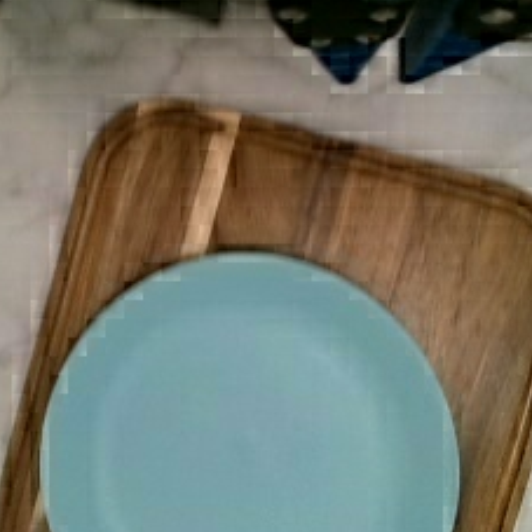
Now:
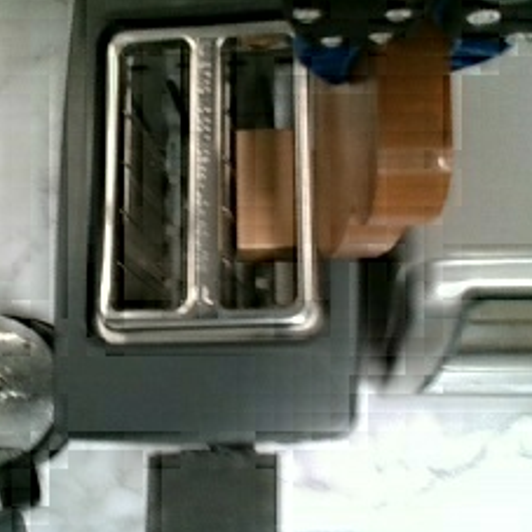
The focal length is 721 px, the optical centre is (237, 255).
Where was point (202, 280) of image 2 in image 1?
out of view
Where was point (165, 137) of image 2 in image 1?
out of view
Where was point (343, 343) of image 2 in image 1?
out of view
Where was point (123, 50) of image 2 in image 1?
out of view
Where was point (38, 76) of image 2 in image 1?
out of view
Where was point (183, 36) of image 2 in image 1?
out of view
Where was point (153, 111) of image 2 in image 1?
out of view
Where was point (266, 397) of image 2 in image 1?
out of view
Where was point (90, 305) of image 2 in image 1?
out of view
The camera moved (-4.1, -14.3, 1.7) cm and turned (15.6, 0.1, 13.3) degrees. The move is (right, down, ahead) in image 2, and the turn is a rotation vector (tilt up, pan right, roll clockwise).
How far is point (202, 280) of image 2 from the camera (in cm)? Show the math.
Match in image 1: out of view, so can't triangulate
Depth ≈ 31.2 cm
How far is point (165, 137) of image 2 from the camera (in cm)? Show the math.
Match in image 1: out of view, so can't triangulate
Depth ≈ 43.4 cm
